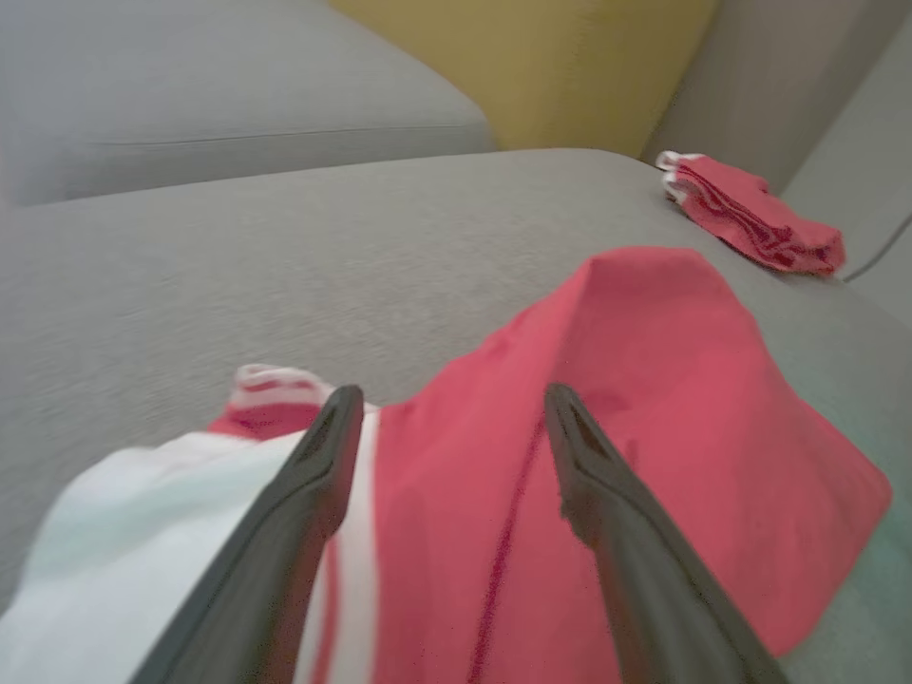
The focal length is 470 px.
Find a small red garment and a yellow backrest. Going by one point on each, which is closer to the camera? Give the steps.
Small red garment: at (722, 196), depth ≈ 41.0 cm
Yellow backrest: at (566, 65), depth ≈ 61.5 cm
Compare the depths: 41.0 < 61.5
Answer: small red garment
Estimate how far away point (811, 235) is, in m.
0.413
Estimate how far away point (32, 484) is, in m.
0.141
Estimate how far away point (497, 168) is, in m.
0.422
